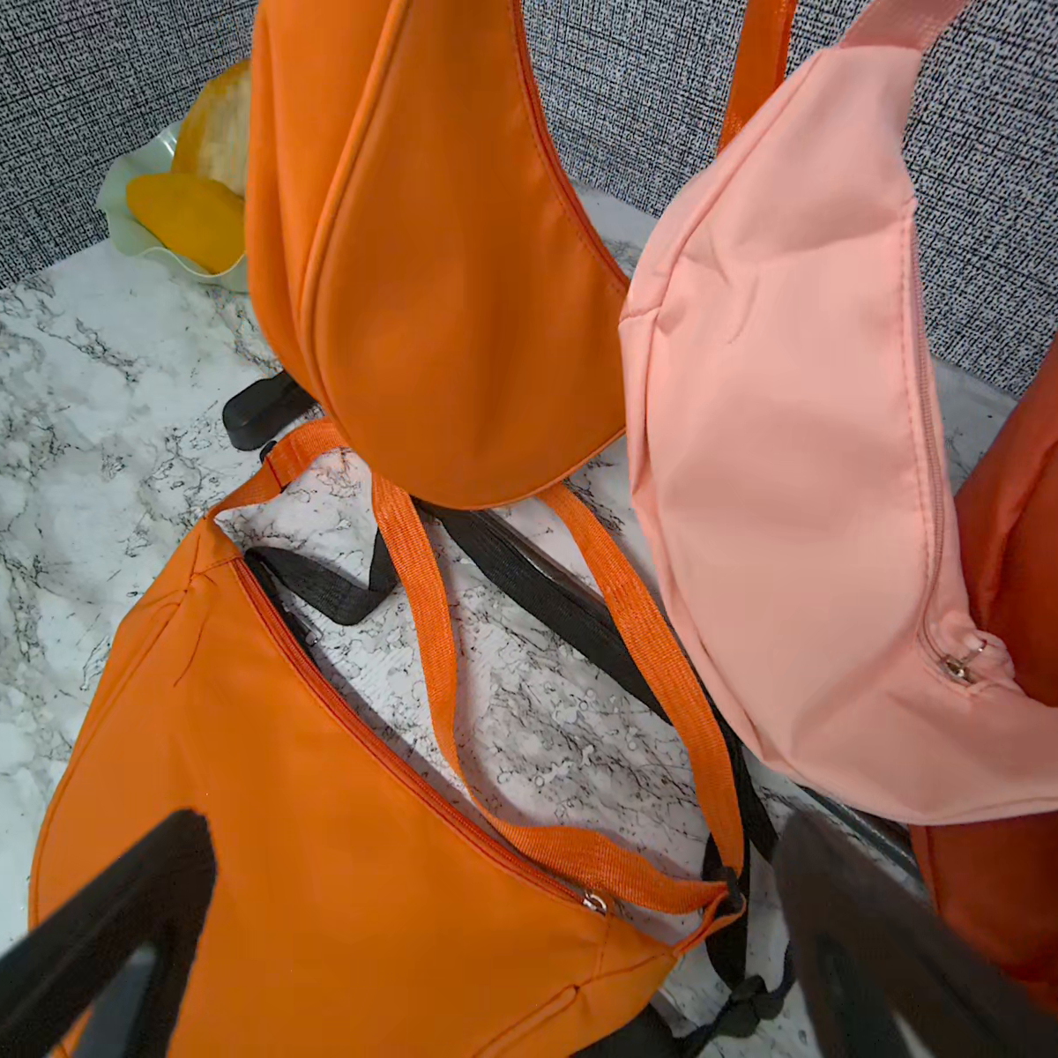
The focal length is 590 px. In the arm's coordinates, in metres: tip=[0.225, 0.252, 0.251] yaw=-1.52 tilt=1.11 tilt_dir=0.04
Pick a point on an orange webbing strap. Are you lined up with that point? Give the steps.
Orange webbing strap: pixel (569, 850)
Where the gripper would land if lowered straight down: (489, 941)
Error right in the image ≈ 0.040 m
Error up in the image ≈ 0.037 m
Image right, in the arm's axes = (cos(yaw), sin(yaw)) = (cos(-1.52), sin(-1.52)) = (0.051, -0.999)
Image up, in the arm's axes = (-sin(yaw), cos(yaw)) = (0.999, 0.051)
Move = error right × image right + error up × image up = 0.040 × (0.051, -0.999) + 0.037 × (0.999, 0.051) = (0.039, -0.038) m
Goal = tip + move = (0.225, 0.252) + (0.039, -0.038) = (0.264, 0.214) m
Distance to move = √(0.039² + (-0.038)²) = 0.054 m
Lined up (within 0.02 m)? 0.054 ≥ 0.02, so no
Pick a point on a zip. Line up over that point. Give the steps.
Zip: pixel (510, 861)
Where the gripper would land if lowered straight down: (489, 941)
Error right in the image ≈ 0.010 m
Error up in the image ≈ 0.032 m
Image right, in the arm's axes = (cos(yaw), sin(yaw)) = (cos(-1.52), sin(-1.52)) = (0.051, -0.999)
Image up, in the arm's axes = (-sin(yaw), cos(yaw)) = (0.999, 0.051)
Move = error right × image right + error up × image up = 0.010 × (0.051, -0.999) + 0.032 × (0.999, 0.051) = (0.032, -0.008) m
Goal = tip + move = (0.225, 0.252) + (0.032, -0.008) = (0.257, 0.244) m
Distance to move = √(0.032² + (-0.008)²) = 0.033 m
Already lined up (within 0.02 m)? 0.033 ≥ 0.02, so no
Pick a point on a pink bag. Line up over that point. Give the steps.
Pink bag: pixel (780, 394)
Where the gripper would land if lowered straight down: (489, 941)
Error right in the image ≈ 0.101 m
Error up in the image ≈ 0.146 m
Image right, in the arm's axes = (cos(yaw), sin(yaw)) = (cos(-1.52), sin(-1.52)) = (0.051, -0.999)
Image up, in the arm's axes = (-sin(yaw), cos(yaw)) = (0.999, 0.051)
Move = error right × image right + error up × image up = 0.101 × (0.051, -0.999) + 0.146 × (0.999, 0.051) = (0.151, -0.093) m
Goal = tip + move = (0.225, 0.252) + (0.151, -0.093) = (0.376, 0.159) m
Distance to move = √(0.151² + (-0.093)²) = 0.177 m
Already lined up (within 0.02 m)? 0.177 ≥ 0.02, so no
